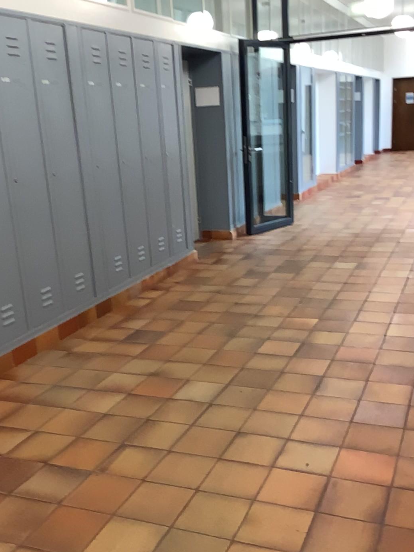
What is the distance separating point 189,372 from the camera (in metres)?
3.81

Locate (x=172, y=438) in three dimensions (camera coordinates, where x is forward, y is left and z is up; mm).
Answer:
(3048, 167, -776)

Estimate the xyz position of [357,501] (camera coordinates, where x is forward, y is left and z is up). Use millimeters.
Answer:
(2470, -587, -876)

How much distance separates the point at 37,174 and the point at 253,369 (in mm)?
1947

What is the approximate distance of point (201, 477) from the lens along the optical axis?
2.70 metres

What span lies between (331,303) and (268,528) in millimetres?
2733

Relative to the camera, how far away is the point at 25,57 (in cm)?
414

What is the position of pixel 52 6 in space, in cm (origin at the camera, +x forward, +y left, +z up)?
(437, 106, 184)

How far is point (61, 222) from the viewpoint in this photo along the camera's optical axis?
459 centimetres

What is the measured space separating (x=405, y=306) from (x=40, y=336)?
104 inches

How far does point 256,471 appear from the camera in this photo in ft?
8.93

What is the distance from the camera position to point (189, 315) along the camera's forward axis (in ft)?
15.9

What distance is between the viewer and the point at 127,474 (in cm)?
276

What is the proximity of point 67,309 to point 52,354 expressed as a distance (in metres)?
0.57

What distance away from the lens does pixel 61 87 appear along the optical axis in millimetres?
4494

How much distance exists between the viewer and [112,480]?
2722 mm

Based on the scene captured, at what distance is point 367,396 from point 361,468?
72 centimetres
